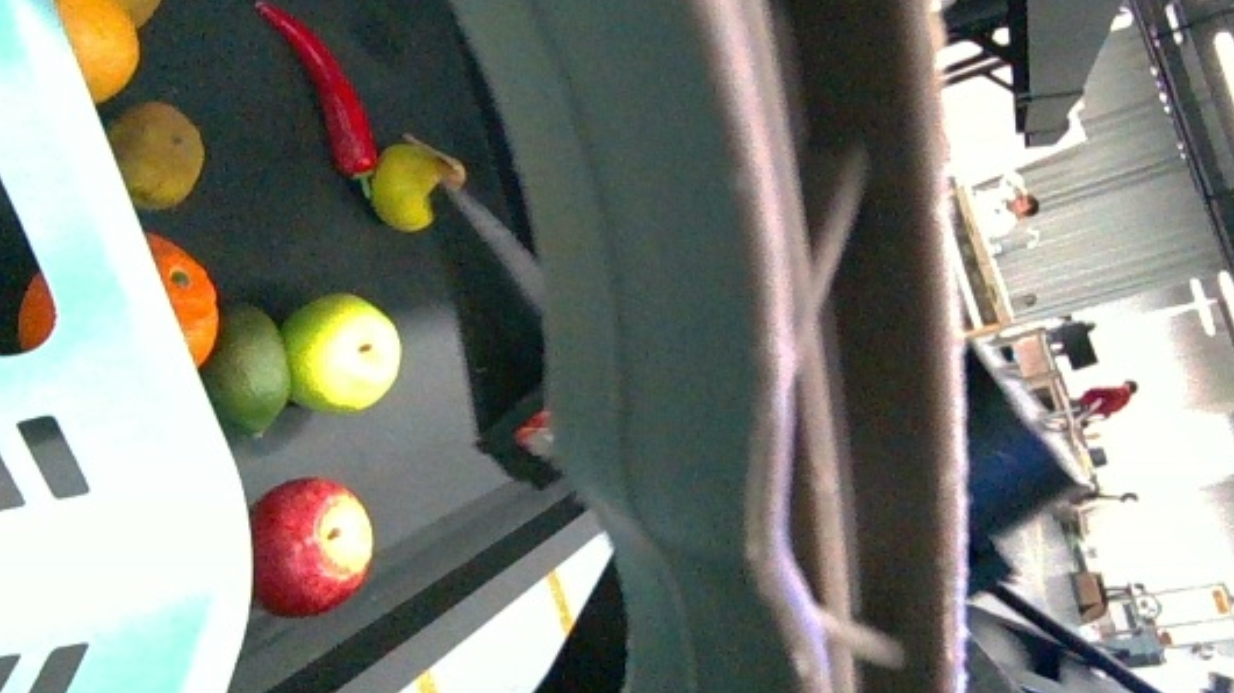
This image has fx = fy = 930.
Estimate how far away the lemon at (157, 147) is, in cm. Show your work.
Actual span: about 6.1 cm
Edge pixels: (142, 103), (178, 204)
Span in pixels = sqrt((178 - 142)^2 + (204 - 103)^2) = 107 px
Distance from the camera = focal length * actual span / span in pixels = 930 * 6.1 / 107 = 53.0 cm
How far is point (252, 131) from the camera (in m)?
0.66
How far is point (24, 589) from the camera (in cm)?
22.7
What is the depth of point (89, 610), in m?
0.23
